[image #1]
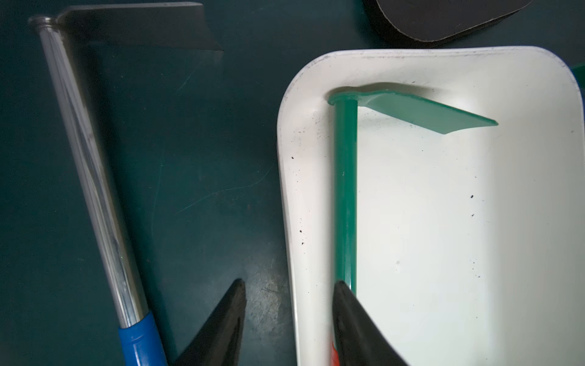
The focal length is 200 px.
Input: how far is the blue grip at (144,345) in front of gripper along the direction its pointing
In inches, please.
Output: 1.3
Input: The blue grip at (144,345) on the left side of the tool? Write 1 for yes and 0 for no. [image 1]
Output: 1
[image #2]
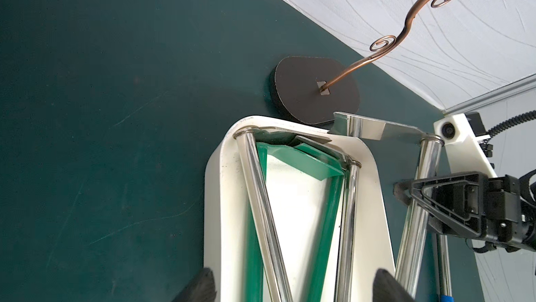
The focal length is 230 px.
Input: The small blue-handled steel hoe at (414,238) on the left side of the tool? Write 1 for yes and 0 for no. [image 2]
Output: 0
